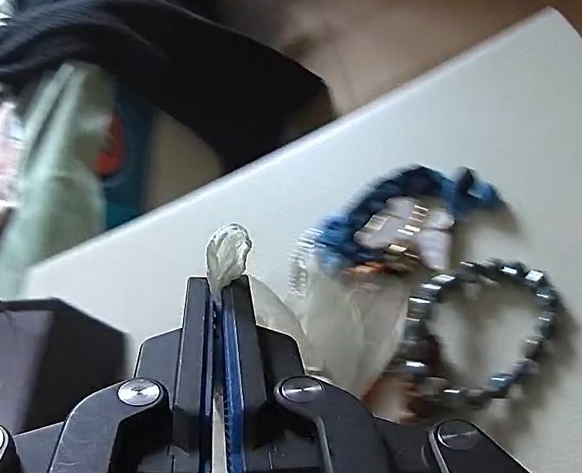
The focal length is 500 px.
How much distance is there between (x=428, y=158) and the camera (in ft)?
0.774

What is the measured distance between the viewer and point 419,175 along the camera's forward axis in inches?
8.87

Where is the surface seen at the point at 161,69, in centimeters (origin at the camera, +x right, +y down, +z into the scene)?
(-18.5, -24.1, 68.3)

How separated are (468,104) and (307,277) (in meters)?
0.115

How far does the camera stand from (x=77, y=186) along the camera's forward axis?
49.8 cm

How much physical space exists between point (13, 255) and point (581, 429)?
45.6 cm

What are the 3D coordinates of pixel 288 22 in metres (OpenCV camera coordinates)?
(0.005, -0.508, 1.131)

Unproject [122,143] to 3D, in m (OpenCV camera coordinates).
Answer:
(-0.224, -0.122, 0.636)

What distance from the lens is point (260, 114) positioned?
0.879 m

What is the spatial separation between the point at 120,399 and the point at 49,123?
0.548m

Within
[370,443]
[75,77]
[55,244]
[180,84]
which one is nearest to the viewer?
[370,443]

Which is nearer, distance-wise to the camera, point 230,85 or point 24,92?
point 24,92

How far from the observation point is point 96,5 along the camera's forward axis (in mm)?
634

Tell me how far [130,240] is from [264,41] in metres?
0.940

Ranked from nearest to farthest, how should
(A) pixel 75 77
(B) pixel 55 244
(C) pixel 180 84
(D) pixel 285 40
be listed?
1. (B) pixel 55 244
2. (A) pixel 75 77
3. (C) pixel 180 84
4. (D) pixel 285 40

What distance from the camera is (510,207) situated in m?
0.201

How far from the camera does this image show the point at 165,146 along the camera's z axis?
69.9 cm

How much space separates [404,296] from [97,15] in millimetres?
617

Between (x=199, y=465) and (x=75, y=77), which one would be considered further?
(x=75, y=77)

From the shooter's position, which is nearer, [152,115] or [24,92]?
[24,92]

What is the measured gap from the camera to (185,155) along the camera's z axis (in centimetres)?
73.9

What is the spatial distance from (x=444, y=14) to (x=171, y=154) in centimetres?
58.7

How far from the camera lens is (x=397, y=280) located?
0.213 metres
